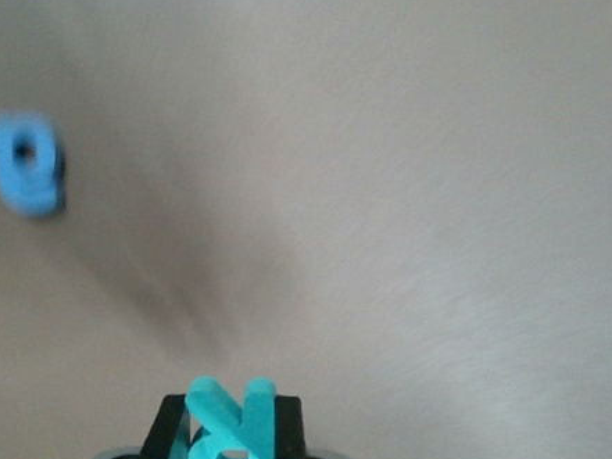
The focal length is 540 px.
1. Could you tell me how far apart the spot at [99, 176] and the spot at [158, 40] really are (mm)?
56 mm
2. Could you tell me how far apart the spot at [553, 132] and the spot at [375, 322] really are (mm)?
100 mm
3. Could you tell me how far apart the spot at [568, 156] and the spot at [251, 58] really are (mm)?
127 mm
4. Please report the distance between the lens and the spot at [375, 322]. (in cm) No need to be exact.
22 cm
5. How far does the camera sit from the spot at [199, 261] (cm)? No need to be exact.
21 cm
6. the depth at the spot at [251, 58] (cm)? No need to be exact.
20 cm
